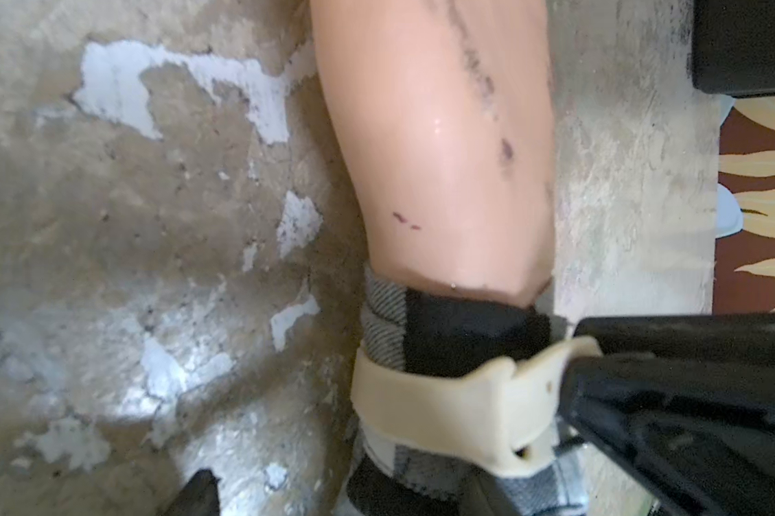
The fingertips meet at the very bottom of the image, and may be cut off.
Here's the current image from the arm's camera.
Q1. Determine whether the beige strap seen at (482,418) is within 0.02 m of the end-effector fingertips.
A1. no

